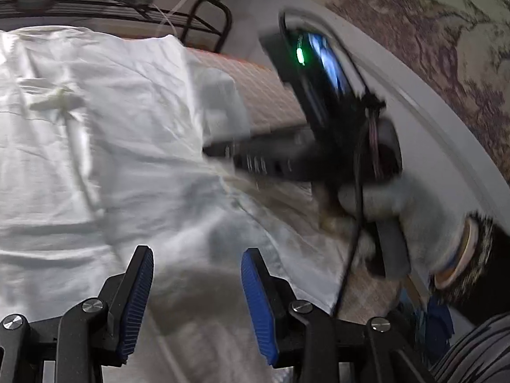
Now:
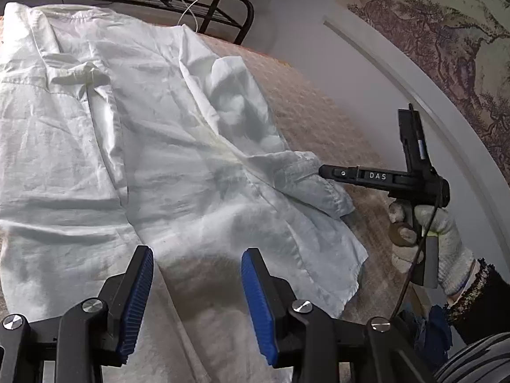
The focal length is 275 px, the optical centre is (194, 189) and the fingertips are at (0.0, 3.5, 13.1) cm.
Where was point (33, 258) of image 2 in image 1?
[18, 282]
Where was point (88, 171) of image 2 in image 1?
[66, 196]
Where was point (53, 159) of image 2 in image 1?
[32, 187]
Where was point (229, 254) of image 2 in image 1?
[206, 267]
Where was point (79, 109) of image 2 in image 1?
[55, 134]
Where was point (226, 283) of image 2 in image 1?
[205, 297]
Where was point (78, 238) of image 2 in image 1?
[59, 261]
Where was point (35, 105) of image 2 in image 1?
[13, 133]
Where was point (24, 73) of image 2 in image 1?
[2, 101]
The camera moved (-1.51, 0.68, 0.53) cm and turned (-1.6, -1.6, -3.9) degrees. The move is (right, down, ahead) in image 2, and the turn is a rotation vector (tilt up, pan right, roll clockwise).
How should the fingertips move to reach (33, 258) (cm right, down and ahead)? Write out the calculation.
In image 1: (18, 282)
Lens distortion: too large to triangulate
Depth ≈ 13.8 cm
Right of the camera ≈ -9.5 cm
Down from the camera ≈ 4.1 cm
Offset = (right, down, depth) − fingertips = (-9.5, 4.1, 13.8) − (0.0, 3.5, 13.1) = (-9.5, 0.6, 0.7) cm
Between the fingers? no
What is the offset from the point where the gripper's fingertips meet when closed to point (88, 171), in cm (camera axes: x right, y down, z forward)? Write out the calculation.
In image 1: (66, 196)
Lens distortion: too large to triangulate
Depth ≈ 19.4 cm
Right of the camera ≈ -7.9 cm
Down from the camera ≈ -1.3 cm
Offset = (right, down, depth) − fingertips = (-7.9, -1.3, 19.4) − (0.0, 3.5, 13.1) = (-7.9, -4.8, 6.3) cm
Between the fingers? no
